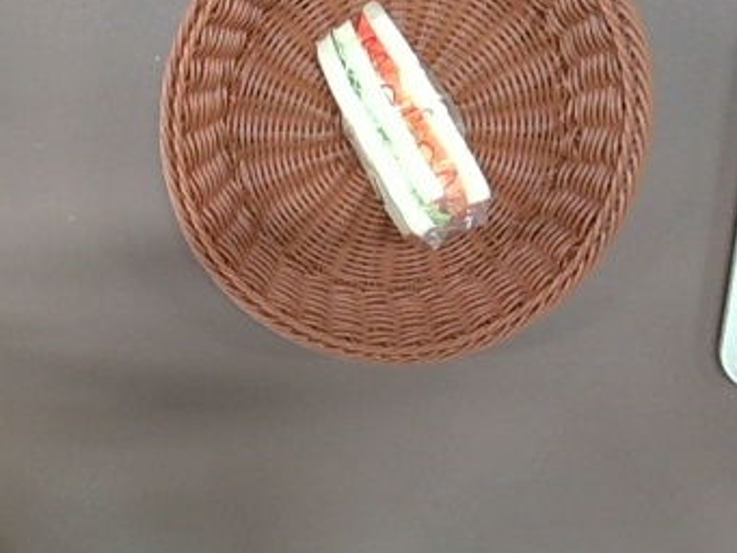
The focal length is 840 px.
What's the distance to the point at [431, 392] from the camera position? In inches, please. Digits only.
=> 24.7
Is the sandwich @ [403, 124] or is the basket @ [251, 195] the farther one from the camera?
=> basket
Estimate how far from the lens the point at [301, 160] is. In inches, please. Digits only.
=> 22.2
